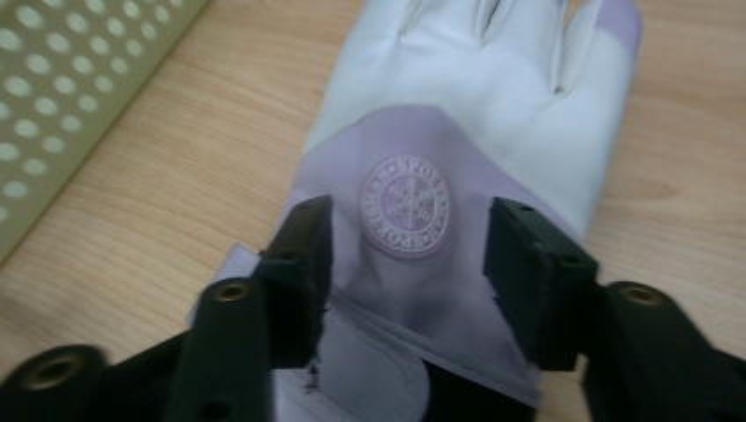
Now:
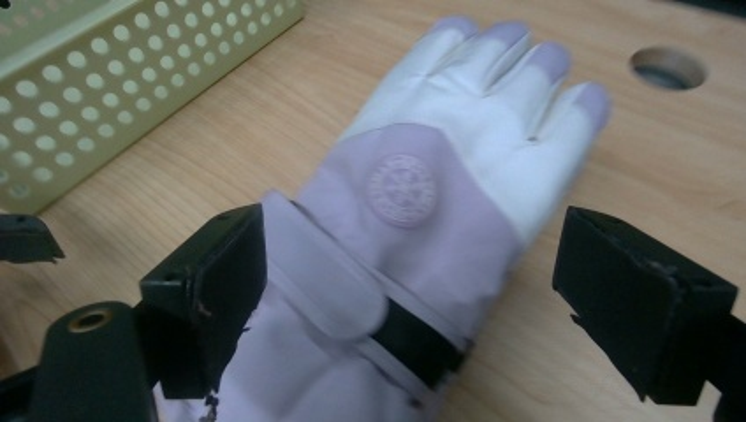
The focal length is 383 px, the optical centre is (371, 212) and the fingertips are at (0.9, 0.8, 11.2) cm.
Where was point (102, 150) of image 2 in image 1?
[23, 214]
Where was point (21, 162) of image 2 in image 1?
out of view
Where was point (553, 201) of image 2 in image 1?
[602, 169]
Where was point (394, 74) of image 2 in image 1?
[355, 40]
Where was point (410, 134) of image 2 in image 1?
[399, 122]
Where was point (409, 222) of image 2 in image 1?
[427, 249]
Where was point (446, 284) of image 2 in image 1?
[484, 323]
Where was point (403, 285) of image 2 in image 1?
[438, 339]
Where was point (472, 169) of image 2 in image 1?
[490, 152]
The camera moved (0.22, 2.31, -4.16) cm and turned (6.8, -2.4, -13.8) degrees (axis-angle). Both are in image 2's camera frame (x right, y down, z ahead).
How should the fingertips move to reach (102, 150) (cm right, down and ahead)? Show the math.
In image 1: (23, 214)
Lens distortion: small
Without the rotation = (23, 214) rotated by (-6.8, 2.4, 13.8) degrees = (56, 180)
Disparity in x = 56 − 102 = -46 px
Pixels from centre = 56 − 371 = -315 px
Depth = (focal length × move right − pixels from centre × move ahead) ÷ disparity = (383 × 0.22 − (-315) × (-4.16)) ÷ (-46) = (84.26 − 1310.4) ÷ (-46) = -1226.14 ÷ (-46) = 26.7 cm
Right of the camera ≈ -18.9 cm
Down from the camera ≈ -4.4 cm
Offset = (right, down, depth) − fingertips = (-18.9, -4.4, 26.7) − (0.9, 0.8, 11.2) = (-19.8, -5.2, 15.5) cm
Between the fingers? no
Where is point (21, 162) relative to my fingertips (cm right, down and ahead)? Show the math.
In image 1: out of view, so can't triangulate
Estimated depth ≈ 22.4 cm
Right of the camera = (x − centre x) × depth ÷ focal length = (21 − 371) × 22.4 ÷ 383 = -20.5 cm
Down from the camera = (y − centre y) × depth ÷ focal length = (162 − 212) × 22.4 ÷ 383 = -2.9 cm
Offset = (right, down, depth) − fingertips = (-20.5, -2.9, 22.4) − (0.9, 0.8, 11.2) = (-21.4, -3.7, 11.2) cm
Between the fingers? no
